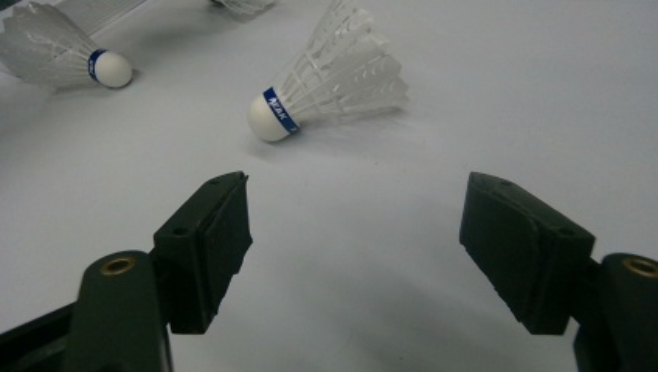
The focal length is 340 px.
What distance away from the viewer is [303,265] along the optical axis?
0.138 metres

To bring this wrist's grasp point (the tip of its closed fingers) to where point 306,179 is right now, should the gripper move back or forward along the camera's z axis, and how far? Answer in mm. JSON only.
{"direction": "forward", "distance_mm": 54}

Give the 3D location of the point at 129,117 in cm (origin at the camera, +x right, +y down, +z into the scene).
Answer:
(-13.8, -4.8, 23.3)

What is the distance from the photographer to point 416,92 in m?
0.192

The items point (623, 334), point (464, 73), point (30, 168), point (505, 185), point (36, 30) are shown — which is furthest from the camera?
point (36, 30)

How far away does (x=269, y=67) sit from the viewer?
0.239m

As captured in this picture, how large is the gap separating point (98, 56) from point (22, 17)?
0.061 m

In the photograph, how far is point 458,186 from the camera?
0.147 meters

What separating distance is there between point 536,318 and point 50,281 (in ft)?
0.643

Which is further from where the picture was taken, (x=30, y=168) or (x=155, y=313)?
(x=30, y=168)

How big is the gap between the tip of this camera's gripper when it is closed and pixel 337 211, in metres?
0.040

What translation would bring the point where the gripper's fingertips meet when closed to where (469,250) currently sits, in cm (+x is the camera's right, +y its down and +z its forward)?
(3.2, 1.2, -1.6)

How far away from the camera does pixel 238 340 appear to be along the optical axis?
0.124 metres

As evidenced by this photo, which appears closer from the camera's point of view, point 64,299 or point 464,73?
point 64,299

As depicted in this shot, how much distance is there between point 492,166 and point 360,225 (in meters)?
0.065

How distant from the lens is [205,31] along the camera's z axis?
0.973 feet

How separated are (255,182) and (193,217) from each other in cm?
10.1

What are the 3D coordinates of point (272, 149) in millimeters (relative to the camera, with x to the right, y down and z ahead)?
(-31, -20, 184)

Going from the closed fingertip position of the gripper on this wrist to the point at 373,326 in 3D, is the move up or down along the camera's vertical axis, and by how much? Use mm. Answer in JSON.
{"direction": "down", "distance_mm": 43}

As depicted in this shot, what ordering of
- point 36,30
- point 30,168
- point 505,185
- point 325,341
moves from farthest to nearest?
point 36,30, point 30,168, point 325,341, point 505,185

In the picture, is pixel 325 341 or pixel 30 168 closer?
pixel 325 341

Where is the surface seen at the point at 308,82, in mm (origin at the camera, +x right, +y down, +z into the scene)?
(-10, -49, 162)

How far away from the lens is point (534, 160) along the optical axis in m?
0.149

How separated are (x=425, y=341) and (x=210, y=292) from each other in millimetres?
77

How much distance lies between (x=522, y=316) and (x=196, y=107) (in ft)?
0.707

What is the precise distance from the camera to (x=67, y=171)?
208 millimetres

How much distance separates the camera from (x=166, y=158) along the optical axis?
0.197 meters
